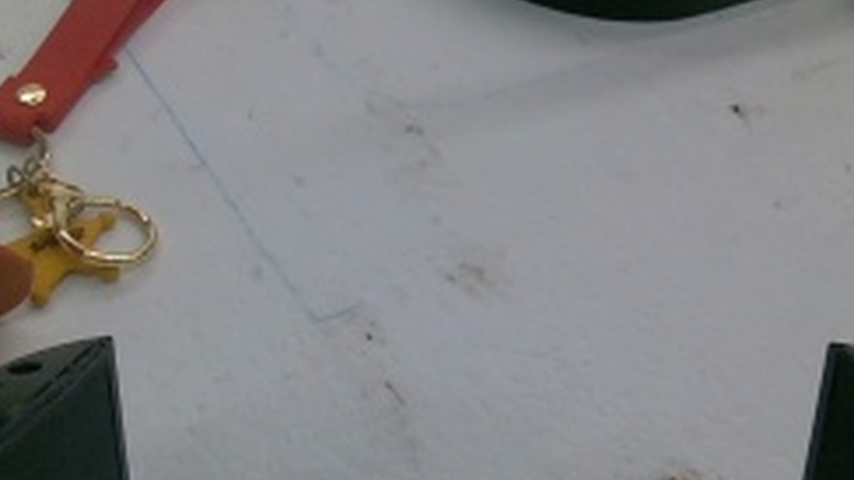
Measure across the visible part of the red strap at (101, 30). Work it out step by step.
Actual size ≈ 1.9 cm
Edges: (69, 4), (121, 46)
Size in the image = sqrt((121 - 69)^2 + (46 - 4)^2) = 67 px
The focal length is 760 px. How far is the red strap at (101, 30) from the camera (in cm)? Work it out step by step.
Distance = focal length * actual size / size in the image = 760 * 1.9 / 67 = 21.6 cm
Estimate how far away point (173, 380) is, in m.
0.17
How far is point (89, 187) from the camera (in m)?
0.20
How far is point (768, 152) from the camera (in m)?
0.25
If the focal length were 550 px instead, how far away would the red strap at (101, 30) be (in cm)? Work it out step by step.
Distance = focal length * actual size / size in the image = 550 * 1.9 / 67 = 15.6 cm
